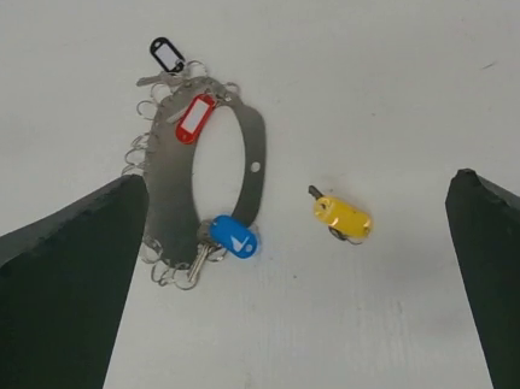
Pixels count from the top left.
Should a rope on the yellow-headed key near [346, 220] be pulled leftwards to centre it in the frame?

yes

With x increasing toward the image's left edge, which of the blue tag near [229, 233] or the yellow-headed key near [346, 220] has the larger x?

the blue tag

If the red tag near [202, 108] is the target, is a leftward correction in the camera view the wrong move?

no

